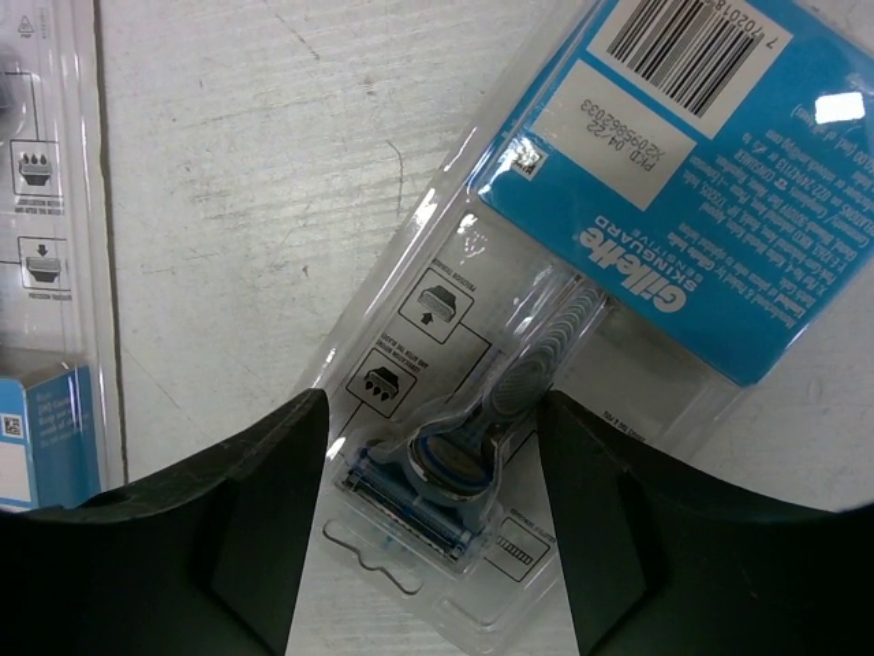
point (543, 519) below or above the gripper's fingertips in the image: Below.
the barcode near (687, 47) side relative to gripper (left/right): Right.
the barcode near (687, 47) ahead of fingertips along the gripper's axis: 2.6 centimetres.
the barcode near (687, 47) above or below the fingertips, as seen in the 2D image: Above.
